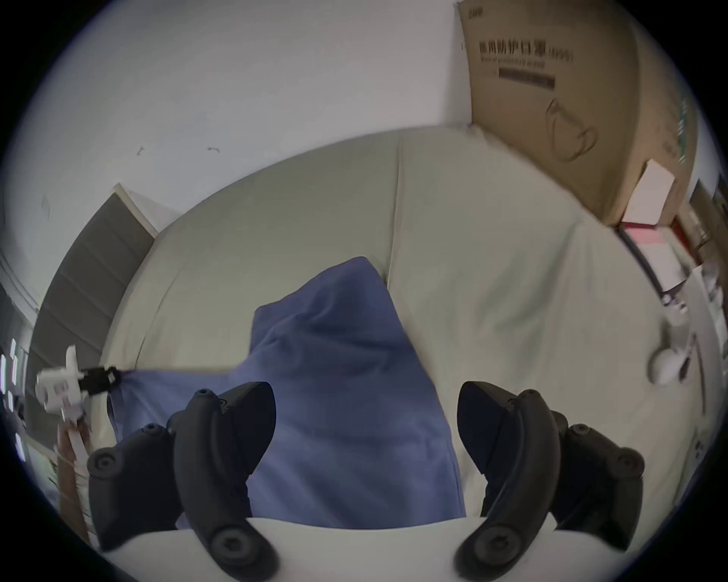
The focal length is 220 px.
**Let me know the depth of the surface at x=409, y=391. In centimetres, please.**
15.9

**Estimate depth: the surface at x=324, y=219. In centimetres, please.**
32.8

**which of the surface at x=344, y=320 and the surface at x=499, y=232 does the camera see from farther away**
surface at x=499, y=232

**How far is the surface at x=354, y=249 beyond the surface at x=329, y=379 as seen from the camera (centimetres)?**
9.3

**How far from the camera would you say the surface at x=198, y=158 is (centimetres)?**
55.6

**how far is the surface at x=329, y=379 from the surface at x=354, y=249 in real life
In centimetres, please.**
16.0

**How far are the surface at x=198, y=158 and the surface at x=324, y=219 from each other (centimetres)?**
73.1

